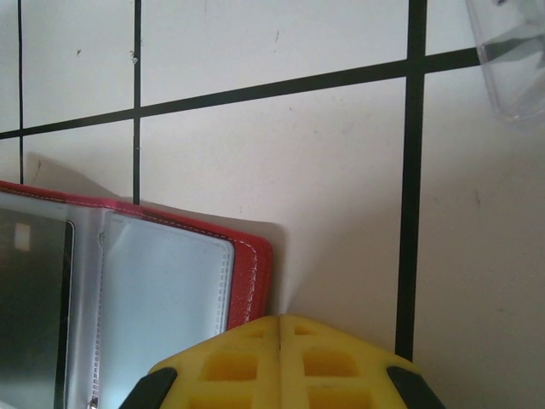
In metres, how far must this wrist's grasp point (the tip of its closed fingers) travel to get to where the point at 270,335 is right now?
0.018

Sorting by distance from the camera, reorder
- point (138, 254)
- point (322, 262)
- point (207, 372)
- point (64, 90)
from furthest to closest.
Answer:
point (64, 90), point (138, 254), point (322, 262), point (207, 372)

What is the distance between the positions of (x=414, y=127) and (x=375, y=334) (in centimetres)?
5.0

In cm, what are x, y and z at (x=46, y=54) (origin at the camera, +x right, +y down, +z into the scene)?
(-11.2, -7.6, 16.5)

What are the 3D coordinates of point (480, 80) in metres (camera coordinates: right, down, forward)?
(0.043, -0.026, 0.069)

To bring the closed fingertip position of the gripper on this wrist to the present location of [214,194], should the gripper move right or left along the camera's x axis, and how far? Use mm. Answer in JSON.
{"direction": "left", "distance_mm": 21}

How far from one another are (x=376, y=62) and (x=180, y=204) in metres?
0.075

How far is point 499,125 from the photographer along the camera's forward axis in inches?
2.66

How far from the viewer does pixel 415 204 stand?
76mm

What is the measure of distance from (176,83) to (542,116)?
103 millimetres

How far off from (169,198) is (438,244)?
0.087m

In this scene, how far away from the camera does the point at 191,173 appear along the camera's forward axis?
0.114 metres

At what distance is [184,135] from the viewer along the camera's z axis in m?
0.115

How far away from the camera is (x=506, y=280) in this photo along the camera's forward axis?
0.067 metres

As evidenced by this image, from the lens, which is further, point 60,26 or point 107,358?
point 60,26

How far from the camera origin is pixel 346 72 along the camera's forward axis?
3.32 inches

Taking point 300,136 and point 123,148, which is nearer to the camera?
point 300,136

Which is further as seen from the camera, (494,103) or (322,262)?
(322,262)

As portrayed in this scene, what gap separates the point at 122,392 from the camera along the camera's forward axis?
12.7cm

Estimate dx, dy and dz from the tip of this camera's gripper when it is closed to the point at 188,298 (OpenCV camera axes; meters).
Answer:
(-0.028, -0.006, 0.012)

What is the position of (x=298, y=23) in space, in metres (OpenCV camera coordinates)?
(0.007, -0.050, 0.091)

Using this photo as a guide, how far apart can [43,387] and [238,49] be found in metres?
0.158

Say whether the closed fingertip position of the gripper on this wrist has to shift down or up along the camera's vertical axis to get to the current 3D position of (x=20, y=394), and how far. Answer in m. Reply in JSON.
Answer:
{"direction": "down", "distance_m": 0.050}

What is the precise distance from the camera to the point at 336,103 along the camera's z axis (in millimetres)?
86

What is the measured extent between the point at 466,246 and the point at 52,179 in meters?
0.178

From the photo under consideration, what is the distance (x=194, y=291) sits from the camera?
0.104 m

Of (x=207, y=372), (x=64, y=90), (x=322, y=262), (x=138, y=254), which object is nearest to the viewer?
(x=207, y=372)
